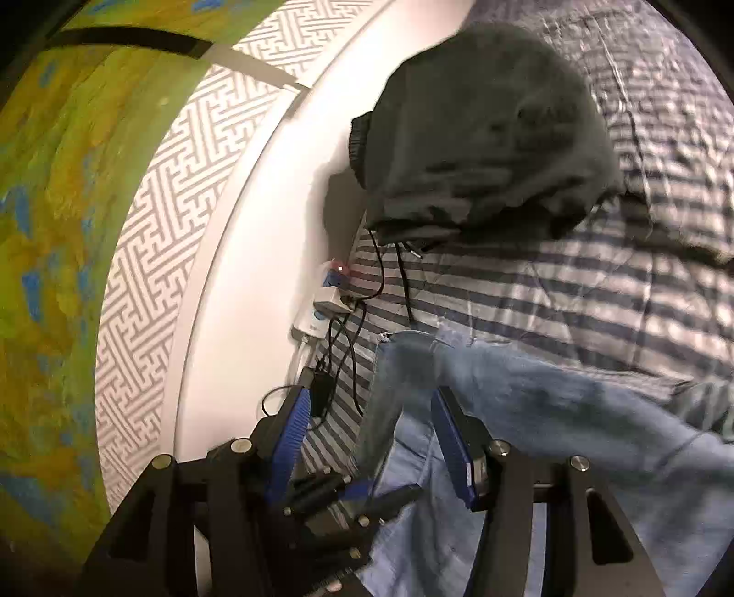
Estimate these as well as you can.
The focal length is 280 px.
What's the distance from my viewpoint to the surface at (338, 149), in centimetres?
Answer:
40.3
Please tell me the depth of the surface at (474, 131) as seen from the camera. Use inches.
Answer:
6.7
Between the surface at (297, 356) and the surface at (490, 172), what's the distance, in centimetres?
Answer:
38.3
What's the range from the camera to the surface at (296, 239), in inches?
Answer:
16.1
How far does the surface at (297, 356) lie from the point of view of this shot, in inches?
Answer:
17.6
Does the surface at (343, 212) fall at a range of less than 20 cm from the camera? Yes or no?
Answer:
no
